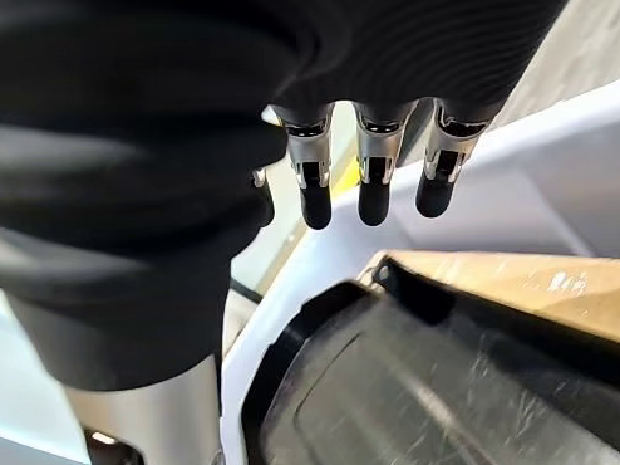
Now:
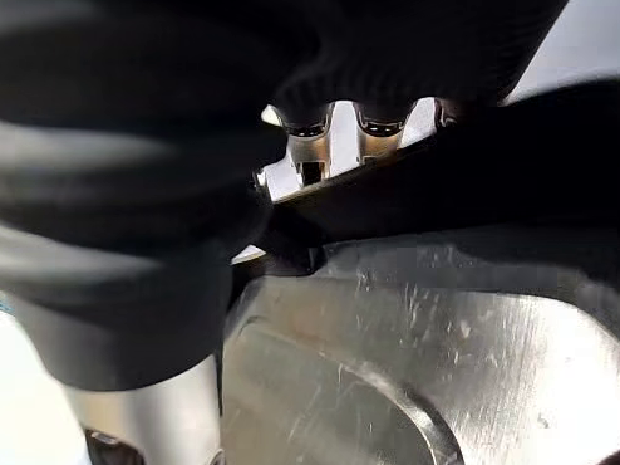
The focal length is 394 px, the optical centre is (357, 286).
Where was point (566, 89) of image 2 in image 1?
moved
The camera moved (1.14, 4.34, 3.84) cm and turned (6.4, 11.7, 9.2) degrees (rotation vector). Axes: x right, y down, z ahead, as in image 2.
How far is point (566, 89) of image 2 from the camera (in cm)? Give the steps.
Match in image 1: it moved, so can't triangulate
Depth ≈ 7.5 cm
